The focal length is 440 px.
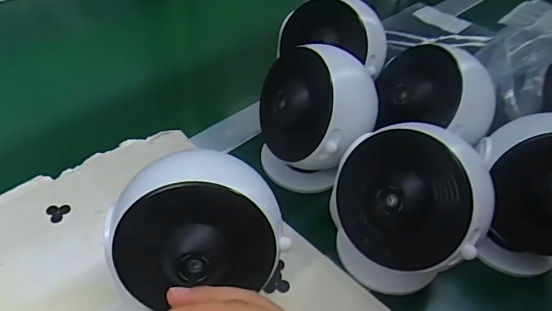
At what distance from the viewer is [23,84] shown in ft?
4.419

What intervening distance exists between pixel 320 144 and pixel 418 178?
0.086 meters

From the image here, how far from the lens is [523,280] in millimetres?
368

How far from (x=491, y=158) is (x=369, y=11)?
20.0 cm

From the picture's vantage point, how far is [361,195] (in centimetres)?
32.5

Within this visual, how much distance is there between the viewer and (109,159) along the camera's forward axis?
42.1 centimetres

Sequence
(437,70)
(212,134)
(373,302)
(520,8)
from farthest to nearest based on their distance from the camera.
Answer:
(520,8) > (212,134) > (437,70) > (373,302)

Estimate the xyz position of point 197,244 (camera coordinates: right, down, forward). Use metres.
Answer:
(-0.047, 0.053, 0.265)

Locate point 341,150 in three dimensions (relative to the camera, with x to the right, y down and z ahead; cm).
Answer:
(5.3, -0.4, 35.4)

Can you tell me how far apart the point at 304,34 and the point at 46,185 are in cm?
28.2

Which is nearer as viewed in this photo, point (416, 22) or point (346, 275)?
point (346, 275)

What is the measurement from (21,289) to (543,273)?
41.5cm

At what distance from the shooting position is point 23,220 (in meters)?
0.370

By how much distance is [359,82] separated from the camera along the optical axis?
373 millimetres

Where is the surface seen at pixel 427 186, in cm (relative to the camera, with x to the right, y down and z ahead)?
(10.1, 2.1, 29.5)

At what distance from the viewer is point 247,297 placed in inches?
8.94

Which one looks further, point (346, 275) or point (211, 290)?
point (346, 275)

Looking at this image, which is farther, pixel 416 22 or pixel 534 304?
pixel 416 22

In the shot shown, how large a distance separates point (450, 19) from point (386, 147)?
1.017 ft

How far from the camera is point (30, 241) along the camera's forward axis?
361mm

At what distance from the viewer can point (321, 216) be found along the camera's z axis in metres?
0.396

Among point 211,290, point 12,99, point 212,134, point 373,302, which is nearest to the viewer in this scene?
point 211,290

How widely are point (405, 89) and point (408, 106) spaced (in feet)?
0.058
